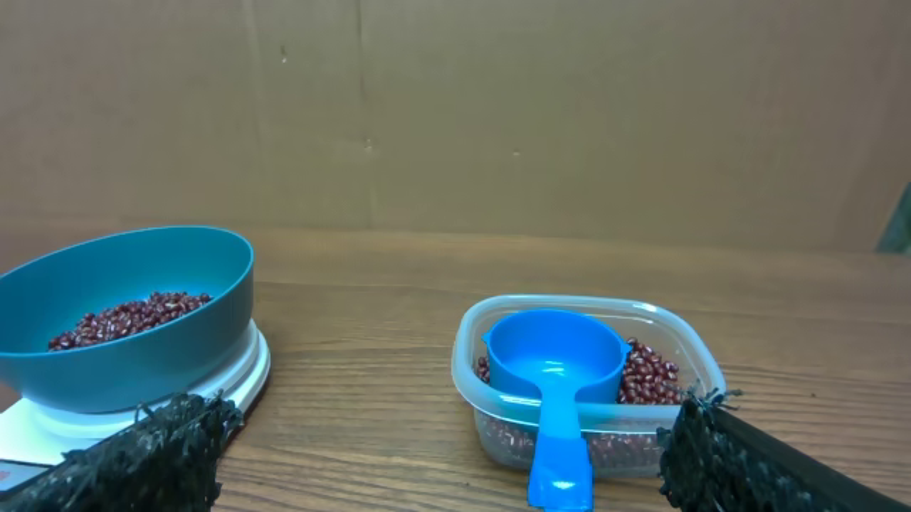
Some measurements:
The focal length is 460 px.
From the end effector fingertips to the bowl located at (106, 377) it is 25.7 cm.
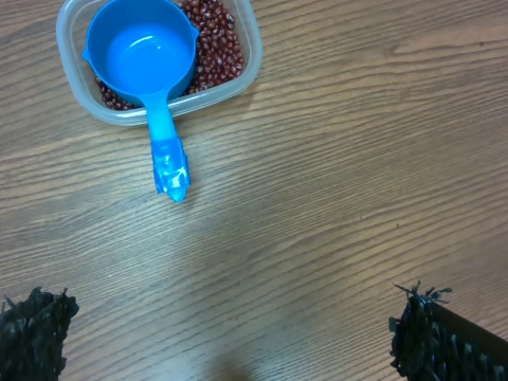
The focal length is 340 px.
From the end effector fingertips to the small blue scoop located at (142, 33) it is 30.0 cm.
